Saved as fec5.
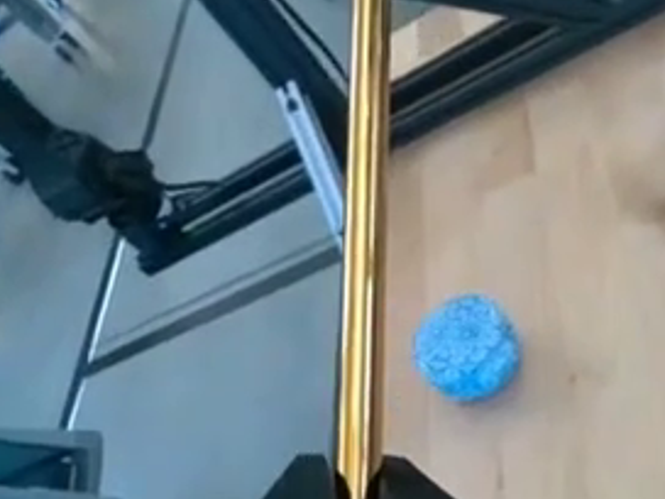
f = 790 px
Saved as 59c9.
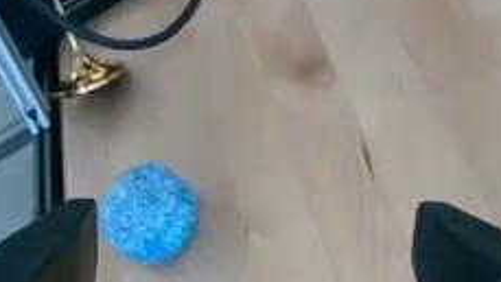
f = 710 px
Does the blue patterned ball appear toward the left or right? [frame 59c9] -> Left.
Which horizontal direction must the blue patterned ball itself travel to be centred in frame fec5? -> Left.
